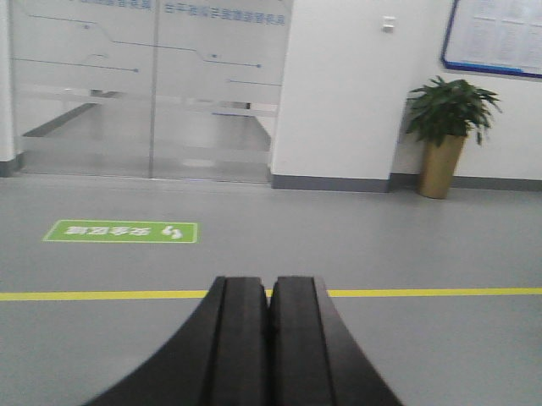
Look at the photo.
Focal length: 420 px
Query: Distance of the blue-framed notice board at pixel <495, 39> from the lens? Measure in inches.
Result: 137.4 in, roughly.
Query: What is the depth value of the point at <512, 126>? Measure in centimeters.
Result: Approximately 373.8 cm.
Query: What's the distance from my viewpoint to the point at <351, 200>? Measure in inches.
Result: The point at <351, 200> sits about 120.9 in away.
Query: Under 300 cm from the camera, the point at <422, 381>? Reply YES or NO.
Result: YES
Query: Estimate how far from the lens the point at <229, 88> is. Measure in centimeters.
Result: 310.6 cm from the camera.
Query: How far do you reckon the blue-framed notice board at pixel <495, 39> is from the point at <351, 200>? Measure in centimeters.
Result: Estimated: 189.5 cm.
